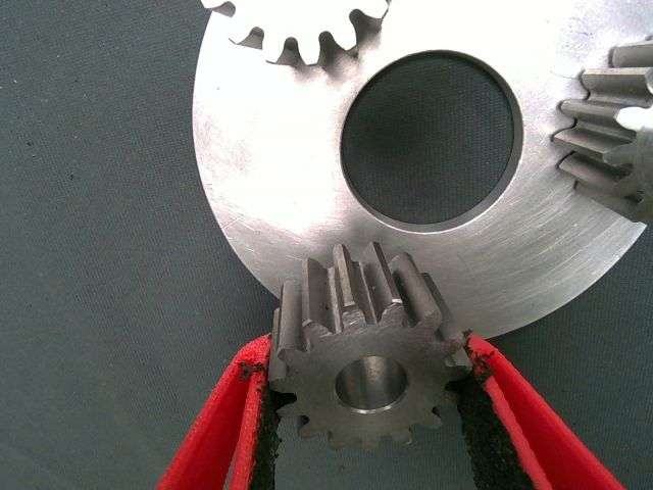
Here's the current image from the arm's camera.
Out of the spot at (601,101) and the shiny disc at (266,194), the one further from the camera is the shiny disc at (266,194).
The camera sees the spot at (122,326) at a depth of 6in.
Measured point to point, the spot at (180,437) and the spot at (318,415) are 5in apart.
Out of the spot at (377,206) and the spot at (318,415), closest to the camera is the spot at (318,415).
